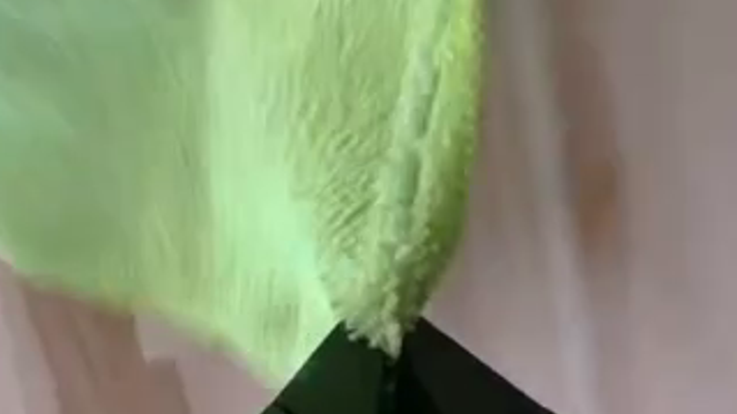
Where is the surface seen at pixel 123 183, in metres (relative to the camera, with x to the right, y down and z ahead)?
(-0.069, -0.007, 0.208)

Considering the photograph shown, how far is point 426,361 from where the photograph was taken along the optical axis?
8.8 centimetres

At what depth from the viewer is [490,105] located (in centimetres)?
20.1

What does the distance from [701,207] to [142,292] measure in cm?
15.5

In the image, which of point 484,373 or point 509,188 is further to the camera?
point 509,188

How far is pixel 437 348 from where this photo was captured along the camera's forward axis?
0.092m

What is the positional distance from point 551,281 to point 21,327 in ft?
0.507

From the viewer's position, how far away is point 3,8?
205mm

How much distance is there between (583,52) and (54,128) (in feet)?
0.481

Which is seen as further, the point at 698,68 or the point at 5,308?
the point at 5,308

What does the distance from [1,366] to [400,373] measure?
0.585ft

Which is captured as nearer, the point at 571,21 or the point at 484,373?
the point at 484,373

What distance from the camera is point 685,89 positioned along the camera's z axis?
0.646ft

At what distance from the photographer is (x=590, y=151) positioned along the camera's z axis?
0.657 feet

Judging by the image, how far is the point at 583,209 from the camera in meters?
0.202

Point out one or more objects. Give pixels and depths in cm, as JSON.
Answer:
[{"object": "lime green towel", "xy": [206, 75], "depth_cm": 19.8}]

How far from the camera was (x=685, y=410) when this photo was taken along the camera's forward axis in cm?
20.6

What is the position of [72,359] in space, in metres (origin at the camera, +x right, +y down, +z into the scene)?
(-0.089, 0.046, 0.218)
